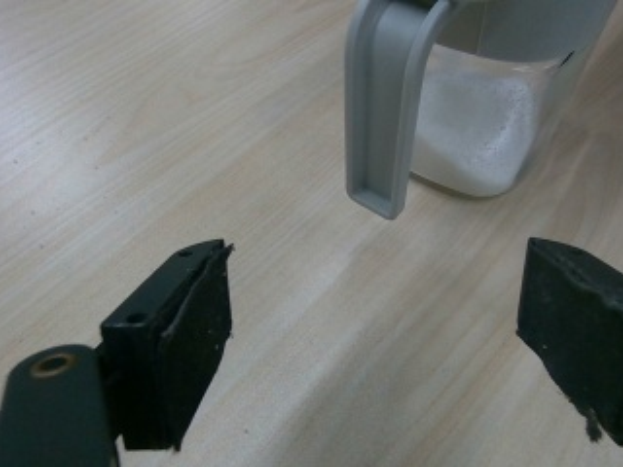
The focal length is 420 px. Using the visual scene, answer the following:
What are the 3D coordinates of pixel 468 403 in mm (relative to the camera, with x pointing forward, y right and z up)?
(134, 51, -56)

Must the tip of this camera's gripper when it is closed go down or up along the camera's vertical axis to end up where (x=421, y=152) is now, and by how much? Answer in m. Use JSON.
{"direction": "up", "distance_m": 0.042}

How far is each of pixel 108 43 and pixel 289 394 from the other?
0.25m

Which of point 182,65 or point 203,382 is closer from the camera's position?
point 203,382

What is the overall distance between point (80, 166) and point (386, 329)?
0.17 metres

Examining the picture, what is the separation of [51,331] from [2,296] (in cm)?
3.0

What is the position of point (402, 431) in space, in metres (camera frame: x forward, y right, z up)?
(0.133, 0.029, -0.063)

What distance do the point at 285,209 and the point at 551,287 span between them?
123 mm

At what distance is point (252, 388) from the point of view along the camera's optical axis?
146mm

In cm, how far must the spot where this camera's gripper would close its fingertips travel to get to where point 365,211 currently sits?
7.1

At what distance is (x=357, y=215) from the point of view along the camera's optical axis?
0.18 meters

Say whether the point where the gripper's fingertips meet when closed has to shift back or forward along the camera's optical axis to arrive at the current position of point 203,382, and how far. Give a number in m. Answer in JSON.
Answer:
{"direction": "back", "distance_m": 0.025}

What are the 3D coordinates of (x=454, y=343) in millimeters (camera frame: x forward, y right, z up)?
(145, 50, -39)

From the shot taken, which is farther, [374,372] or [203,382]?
[374,372]

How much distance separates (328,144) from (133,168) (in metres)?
0.10

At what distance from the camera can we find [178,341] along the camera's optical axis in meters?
0.07

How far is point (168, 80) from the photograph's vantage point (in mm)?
248

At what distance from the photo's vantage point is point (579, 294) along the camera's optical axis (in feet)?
0.24

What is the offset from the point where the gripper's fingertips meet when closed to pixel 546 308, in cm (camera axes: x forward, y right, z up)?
(-3.0, 3.0, -0.8)

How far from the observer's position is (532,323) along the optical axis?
0.285ft

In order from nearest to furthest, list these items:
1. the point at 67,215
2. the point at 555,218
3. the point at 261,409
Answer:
the point at 261,409, the point at 555,218, the point at 67,215

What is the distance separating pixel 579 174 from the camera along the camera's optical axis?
17.8 centimetres

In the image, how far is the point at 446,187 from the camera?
18.2 centimetres

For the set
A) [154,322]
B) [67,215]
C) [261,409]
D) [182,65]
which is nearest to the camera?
[154,322]

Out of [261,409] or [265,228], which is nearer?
[261,409]

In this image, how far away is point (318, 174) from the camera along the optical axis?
0.642ft

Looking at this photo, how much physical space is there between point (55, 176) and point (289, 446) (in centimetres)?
17.1
